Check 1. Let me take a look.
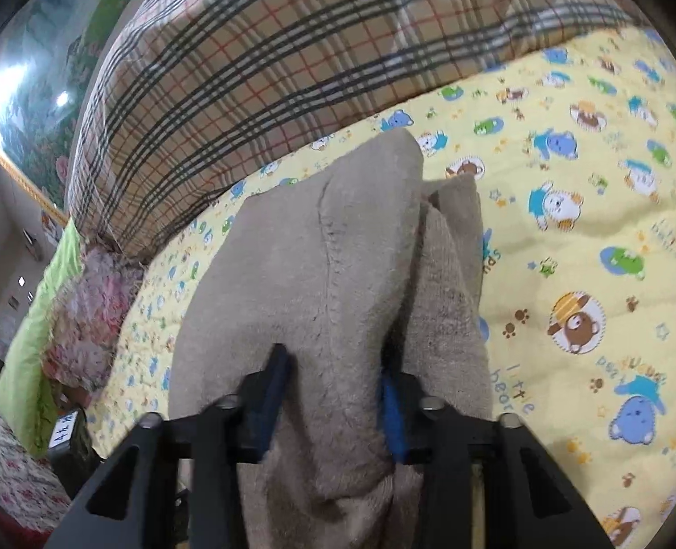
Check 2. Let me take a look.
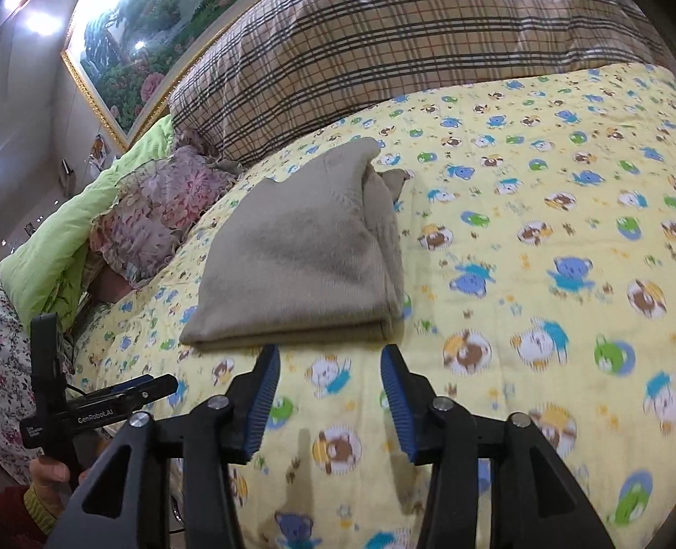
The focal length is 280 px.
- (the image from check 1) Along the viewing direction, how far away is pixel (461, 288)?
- 117 millimetres.
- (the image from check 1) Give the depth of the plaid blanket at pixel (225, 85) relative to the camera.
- 249 millimetres.
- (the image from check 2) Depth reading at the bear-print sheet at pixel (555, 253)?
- 149 millimetres.
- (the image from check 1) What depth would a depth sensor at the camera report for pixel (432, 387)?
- 100 millimetres.
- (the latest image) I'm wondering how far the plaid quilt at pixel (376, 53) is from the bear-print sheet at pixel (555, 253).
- 481 millimetres.
